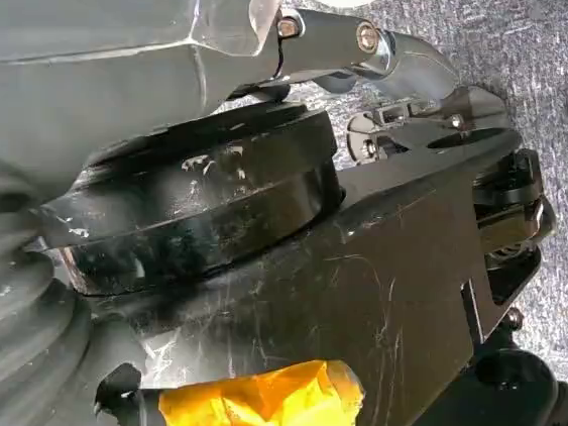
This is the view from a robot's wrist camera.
which farther point (x=84, y=268) or point (x=498, y=203)	point (x=498, y=203)
depth separation point (x=447, y=324) to point (x=548, y=133)	13 inches
sensor-to-point (x=61, y=247) distance	6 inches
